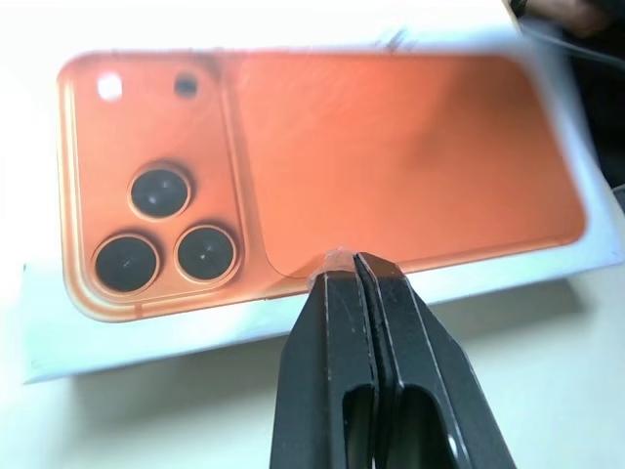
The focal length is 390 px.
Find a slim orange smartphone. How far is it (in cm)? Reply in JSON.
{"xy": [218, 170], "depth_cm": 11.9}
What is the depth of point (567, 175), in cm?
15.2
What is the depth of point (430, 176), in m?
0.13
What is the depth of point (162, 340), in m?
0.10
